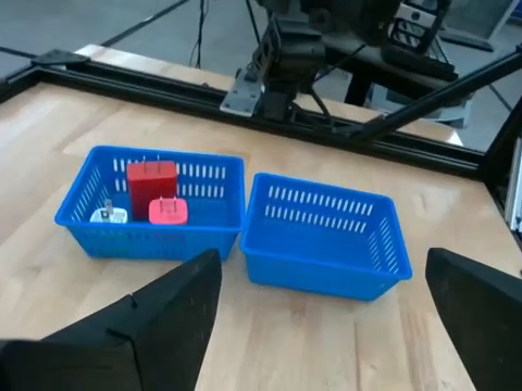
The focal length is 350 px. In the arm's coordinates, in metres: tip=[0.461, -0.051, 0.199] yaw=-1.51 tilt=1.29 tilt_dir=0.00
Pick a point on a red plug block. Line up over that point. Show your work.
Red plug block: pixel (152, 175)
Spot straight below the gripper: below the picture
Offset right in the picture ≈ -0.117 m
Offset up in the picture ≈ 0.204 m
Picture right, in the arm's axes = (cos(yaw), sin(yaw)) = (cos(-1.51), sin(-1.51)) = (0.061, -0.998)
Picture up, in the arm's axes = (-sin(yaw), cos(yaw)) = (0.998, 0.061)
Move = offset right × picture right + offset up × picture up = -0.117 × (0.061, -0.998) + 0.204 × (0.998, 0.061) = (0.196, 0.129) m
Goal = tip + move = (0.461, -0.051) + (0.196, 0.129) = (0.657, 0.078) m
Distance to move = √(0.196² + 0.129²) = 0.235 m
Already lined up (within 0.02 m)? 0.235 ≥ 0.02, so no
